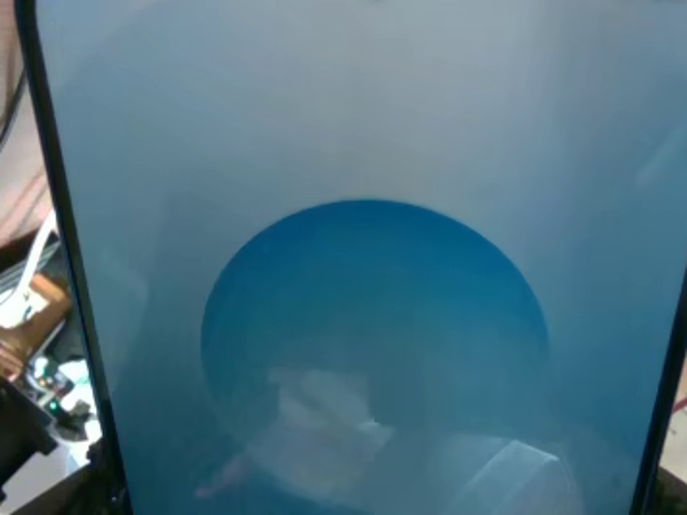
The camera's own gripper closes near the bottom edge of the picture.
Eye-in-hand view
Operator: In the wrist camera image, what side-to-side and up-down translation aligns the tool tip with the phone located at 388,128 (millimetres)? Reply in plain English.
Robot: 2 mm right and 56 mm up should do it.
